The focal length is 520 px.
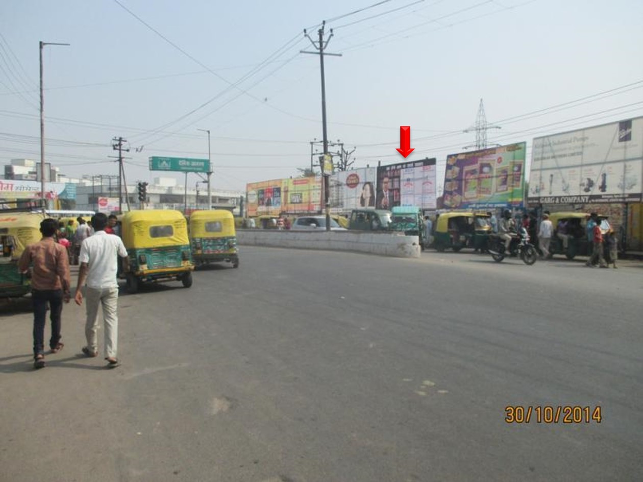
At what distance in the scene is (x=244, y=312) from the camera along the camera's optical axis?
972 cm

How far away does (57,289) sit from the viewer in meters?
6.72

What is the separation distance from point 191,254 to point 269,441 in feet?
35.6

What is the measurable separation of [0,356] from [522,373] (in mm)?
6840

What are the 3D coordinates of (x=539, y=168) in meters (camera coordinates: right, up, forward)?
(11.56, 3.87, 27.50)

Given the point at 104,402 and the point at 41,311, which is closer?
the point at 104,402

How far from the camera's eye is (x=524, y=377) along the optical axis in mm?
5445

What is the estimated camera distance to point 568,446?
3.97 m

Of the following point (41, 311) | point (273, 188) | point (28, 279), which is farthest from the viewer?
point (273, 188)

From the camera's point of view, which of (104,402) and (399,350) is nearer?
(104,402)

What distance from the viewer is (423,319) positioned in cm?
837

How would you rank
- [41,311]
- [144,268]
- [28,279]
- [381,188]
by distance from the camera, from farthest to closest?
[381,188], [144,268], [28,279], [41,311]

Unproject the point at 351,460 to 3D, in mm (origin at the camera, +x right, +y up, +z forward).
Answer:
(218, -1604, 3793)

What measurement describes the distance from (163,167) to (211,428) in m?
46.9

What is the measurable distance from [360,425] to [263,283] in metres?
9.30

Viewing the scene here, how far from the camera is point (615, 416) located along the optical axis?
14.5ft

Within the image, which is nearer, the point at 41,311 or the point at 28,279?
the point at 41,311

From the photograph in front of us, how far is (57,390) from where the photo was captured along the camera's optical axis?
5637mm

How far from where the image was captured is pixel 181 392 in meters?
5.40

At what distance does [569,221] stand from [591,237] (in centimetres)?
216

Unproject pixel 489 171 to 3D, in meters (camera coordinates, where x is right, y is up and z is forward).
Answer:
(10.15, 4.20, 31.41)

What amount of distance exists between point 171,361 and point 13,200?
28.2ft

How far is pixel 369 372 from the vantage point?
228 inches
